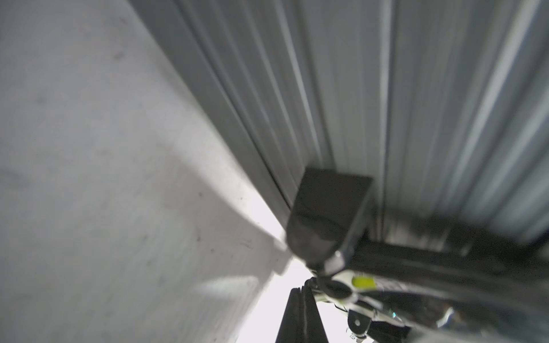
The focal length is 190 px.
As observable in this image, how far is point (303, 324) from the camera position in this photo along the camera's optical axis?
66 millimetres

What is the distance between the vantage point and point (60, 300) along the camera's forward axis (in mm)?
38

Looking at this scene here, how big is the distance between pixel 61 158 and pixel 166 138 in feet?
0.06

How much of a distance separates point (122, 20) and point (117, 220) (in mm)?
41

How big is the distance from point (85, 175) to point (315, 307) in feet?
0.26

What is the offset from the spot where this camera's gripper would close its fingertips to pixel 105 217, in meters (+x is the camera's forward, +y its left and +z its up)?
(-0.054, 0.038, 0.042)

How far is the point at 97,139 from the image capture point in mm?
39

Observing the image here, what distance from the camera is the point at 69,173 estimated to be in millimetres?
37

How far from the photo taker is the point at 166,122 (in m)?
0.05

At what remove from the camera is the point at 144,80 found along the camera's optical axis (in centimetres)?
4.2

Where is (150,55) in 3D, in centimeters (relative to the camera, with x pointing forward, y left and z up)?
(4.3, 2.9, 2.5)

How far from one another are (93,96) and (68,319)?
0.142 ft

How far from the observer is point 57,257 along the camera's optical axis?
0.04 meters

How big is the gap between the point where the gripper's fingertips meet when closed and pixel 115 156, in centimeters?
8.5

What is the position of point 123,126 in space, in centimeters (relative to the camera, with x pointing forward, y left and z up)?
(4.1, 3.3, 1.0)

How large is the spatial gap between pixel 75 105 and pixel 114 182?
0.01 metres

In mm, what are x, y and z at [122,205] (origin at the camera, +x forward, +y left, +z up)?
(43, 35, -6)

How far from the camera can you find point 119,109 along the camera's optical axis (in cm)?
4.0

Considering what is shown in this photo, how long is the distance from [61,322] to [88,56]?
0.05 meters

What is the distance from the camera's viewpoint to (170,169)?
4.9cm
